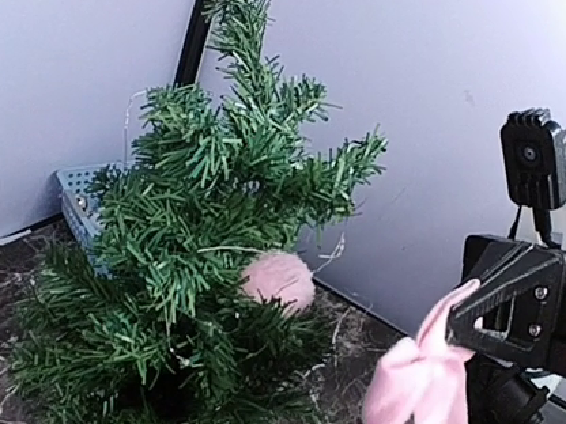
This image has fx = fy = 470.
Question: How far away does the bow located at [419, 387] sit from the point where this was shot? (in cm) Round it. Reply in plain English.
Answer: From the viewpoint of this photo, the bow located at [419, 387] is 18 centimeters away.

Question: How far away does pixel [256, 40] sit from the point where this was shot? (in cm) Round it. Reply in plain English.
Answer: From the viewpoint of this photo, pixel [256, 40] is 26 centimeters away.

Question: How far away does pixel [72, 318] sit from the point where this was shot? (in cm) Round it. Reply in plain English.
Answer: From the viewpoint of this photo, pixel [72, 318] is 26 centimeters away.

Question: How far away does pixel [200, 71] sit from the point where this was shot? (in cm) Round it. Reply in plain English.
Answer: From the viewpoint of this photo, pixel [200, 71] is 89 centimeters away.

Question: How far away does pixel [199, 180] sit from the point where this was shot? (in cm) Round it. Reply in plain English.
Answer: From the viewpoint of this photo, pixel [199, 180] is 23 centimeters away.

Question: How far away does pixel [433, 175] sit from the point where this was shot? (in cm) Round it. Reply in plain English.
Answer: From the viewpoint of this photo, pixel [433, 175] is 73 centimeters away.

